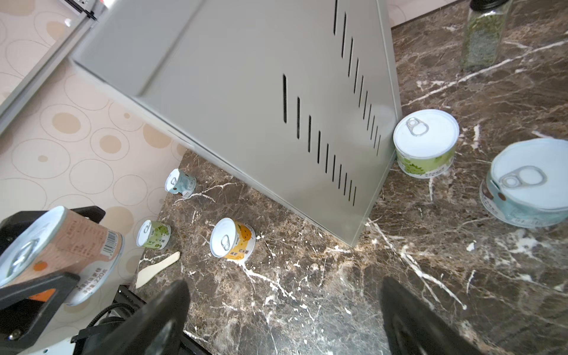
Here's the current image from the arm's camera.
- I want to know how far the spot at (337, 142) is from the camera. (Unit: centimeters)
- Approximately 20.1 centimeters.
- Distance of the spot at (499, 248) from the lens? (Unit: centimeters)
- 23.7 centimeters.
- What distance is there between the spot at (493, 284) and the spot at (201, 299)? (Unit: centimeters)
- Close to 51.4 centimeters.
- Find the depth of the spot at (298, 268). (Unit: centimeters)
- Close to 36.1 centimeters.
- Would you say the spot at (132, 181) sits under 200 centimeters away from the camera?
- yes
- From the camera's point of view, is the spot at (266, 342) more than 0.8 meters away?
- no
